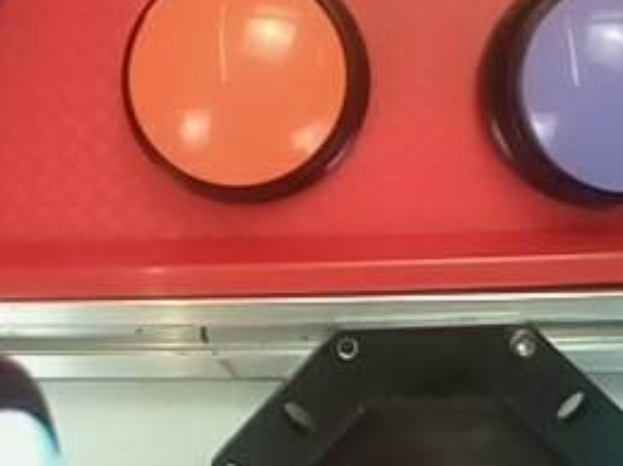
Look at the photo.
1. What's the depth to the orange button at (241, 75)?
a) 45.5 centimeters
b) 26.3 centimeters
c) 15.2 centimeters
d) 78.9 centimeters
b
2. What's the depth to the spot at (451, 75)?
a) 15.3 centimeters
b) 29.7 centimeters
b
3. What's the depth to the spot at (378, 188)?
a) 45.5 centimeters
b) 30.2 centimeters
b
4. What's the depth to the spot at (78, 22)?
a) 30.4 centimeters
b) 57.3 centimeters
a
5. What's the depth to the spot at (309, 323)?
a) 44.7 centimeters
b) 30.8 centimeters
b
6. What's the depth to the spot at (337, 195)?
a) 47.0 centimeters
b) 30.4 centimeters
b
